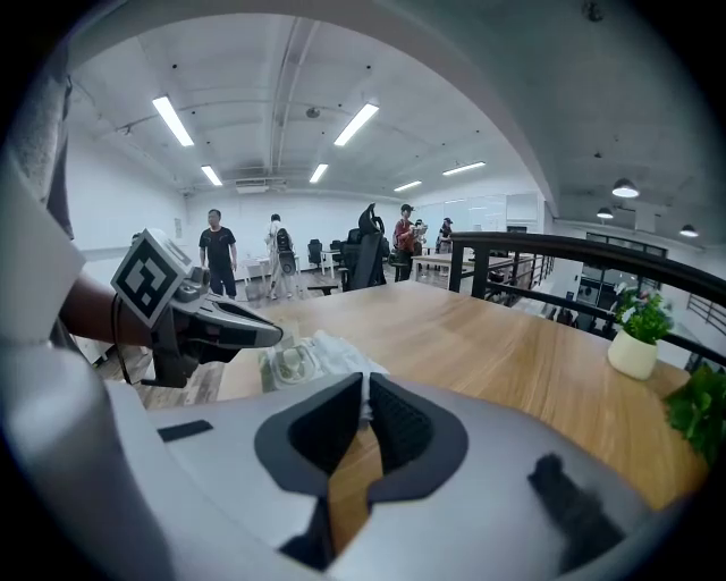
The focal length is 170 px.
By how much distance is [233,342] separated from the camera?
15.7 cm

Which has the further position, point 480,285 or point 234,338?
point 480,285

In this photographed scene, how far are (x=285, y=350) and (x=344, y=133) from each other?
337.3 cm

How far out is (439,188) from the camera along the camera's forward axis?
5.130 meters

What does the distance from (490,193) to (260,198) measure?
7.068 metres

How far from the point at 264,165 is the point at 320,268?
3701mm

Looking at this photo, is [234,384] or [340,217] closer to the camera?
[234,384]

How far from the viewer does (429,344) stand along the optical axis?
353 millimetres

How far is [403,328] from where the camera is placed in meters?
0.428

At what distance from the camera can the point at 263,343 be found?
18.6 cm

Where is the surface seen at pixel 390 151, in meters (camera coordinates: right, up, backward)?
(0.686, 4.009, -4.120)

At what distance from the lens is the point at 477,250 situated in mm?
737

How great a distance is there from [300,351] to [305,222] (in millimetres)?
6059

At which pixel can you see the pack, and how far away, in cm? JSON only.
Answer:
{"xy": [289, 365], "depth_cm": 20.0}

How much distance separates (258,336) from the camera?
179 millimetres

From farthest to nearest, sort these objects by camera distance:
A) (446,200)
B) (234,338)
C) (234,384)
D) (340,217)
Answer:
(340,217), (446,200), (234,384), (234,338)

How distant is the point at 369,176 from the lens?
563.3 cm

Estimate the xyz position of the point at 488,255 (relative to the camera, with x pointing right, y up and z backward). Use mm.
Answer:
(581, 167, -714)
